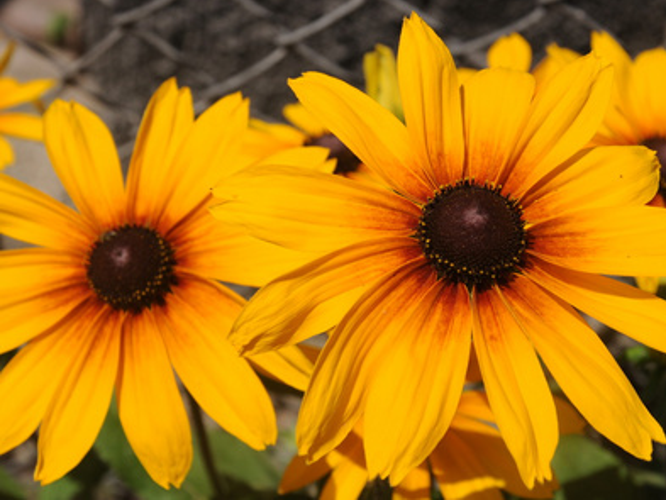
Query: how far away is the point at x=444, y=239 from the camera in this shot
Reply in plain English.
Result: Around 24.6 cm.
Query: what depth is the flower disc seen at x=473, y=234 at
Reply in plain English.
Result: It's roughly 24.4 cm from the lens.
Query: Find out if the yellow petal seen at x=312, y=209 is farther than 13 cm from the camera
Result: Yes.
Query: Estimate depth: the black-eyed susan flower seen at x=466, y=260. Reply in plain English.
Result: I'd say 24.6 cm.
Query: I want to know how far the point at x=661, y=319 is from the camera. Reply in plain English.
Result: 23.3 cm or so.
Query: Measure how far the yellow petal seen at x=312, y=209 and the black-eyed susan flower seen at x=466, y=260 are from each other. Reply in plain English.
Result: Looks like 3.2 cm.
